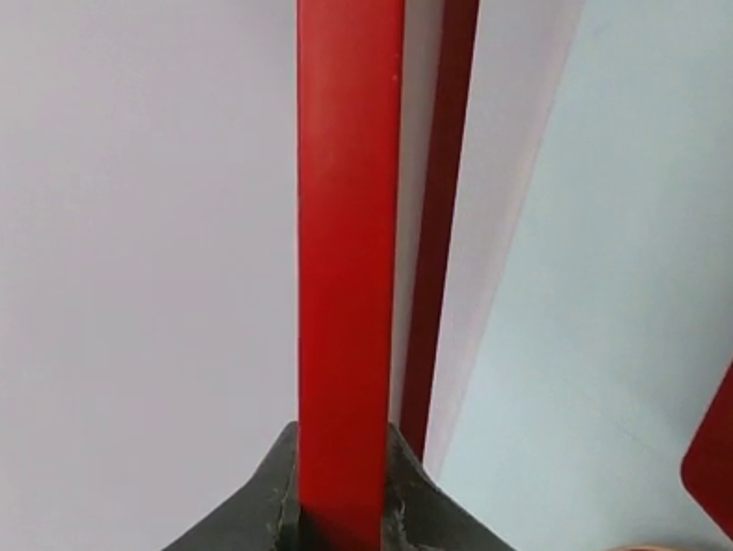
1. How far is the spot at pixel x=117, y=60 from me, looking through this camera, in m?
about 0.580 m
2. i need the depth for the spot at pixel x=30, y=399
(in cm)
about 65.0 cm
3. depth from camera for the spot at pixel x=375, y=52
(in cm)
about 8.2 cm
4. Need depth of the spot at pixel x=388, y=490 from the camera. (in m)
about 0.098 m
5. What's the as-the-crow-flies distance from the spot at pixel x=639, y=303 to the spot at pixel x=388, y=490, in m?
about 0.417 m
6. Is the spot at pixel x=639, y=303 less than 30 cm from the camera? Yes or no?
no
